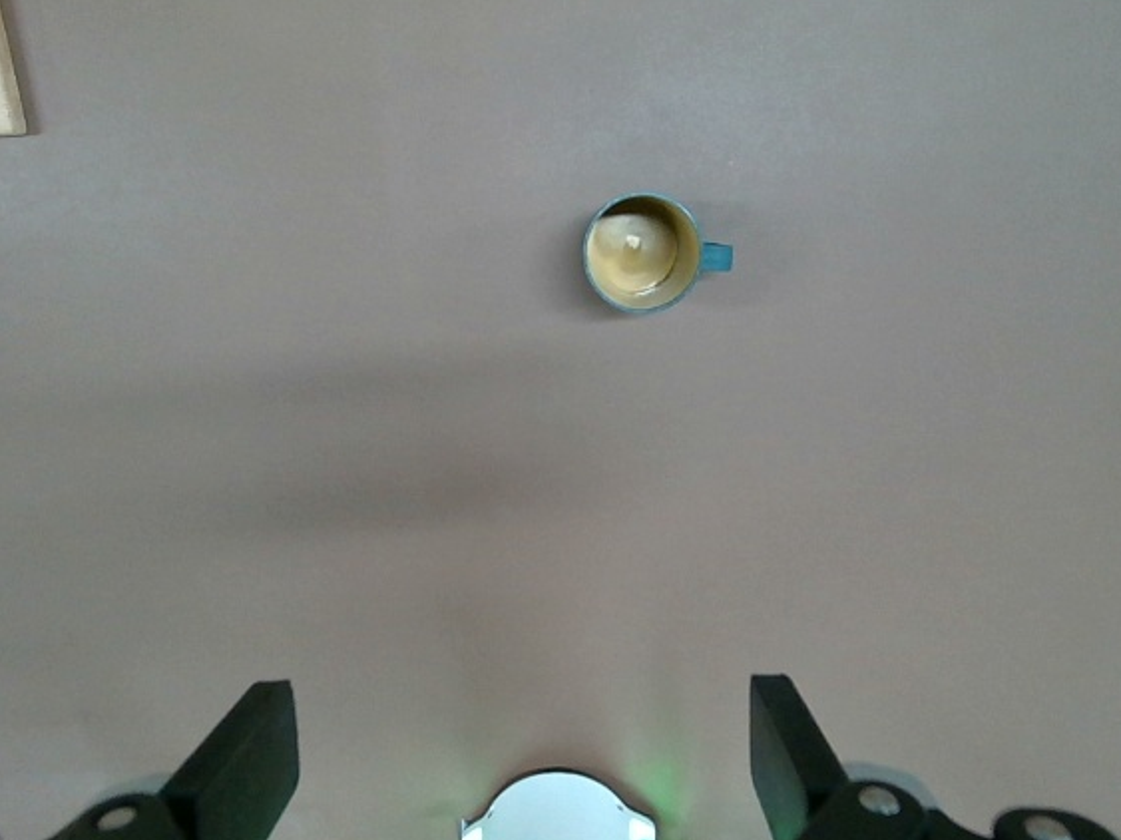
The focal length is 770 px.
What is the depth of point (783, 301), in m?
0.623
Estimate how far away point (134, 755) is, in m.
0.739
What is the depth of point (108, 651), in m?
0.711
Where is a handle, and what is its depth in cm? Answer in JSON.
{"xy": [717, 257], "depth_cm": 59.0}
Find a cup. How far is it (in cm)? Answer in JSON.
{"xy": [646, 253], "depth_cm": 61.1}
